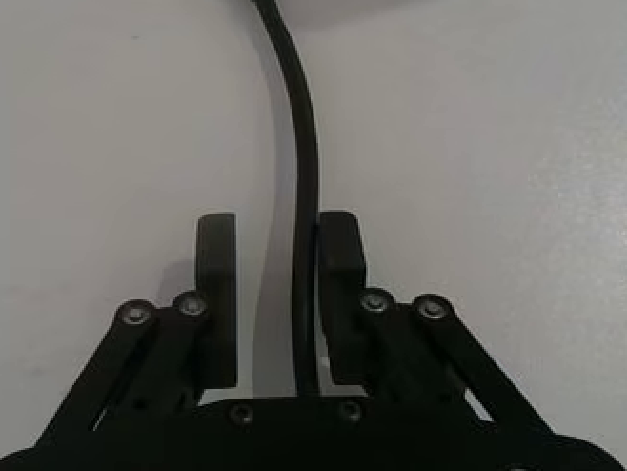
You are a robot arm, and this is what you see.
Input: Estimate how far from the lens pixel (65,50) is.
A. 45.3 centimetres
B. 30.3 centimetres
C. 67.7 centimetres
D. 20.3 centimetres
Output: D. 20.3 centimetres
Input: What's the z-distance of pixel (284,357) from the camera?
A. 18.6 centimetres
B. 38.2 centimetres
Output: A. 18.6 centimetres
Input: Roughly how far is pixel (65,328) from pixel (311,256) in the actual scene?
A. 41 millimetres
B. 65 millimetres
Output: B. 65 millimetres
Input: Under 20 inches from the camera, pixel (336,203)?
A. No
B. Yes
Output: B. Yes
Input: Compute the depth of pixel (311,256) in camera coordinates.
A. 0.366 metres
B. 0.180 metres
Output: B. 0.180 metres
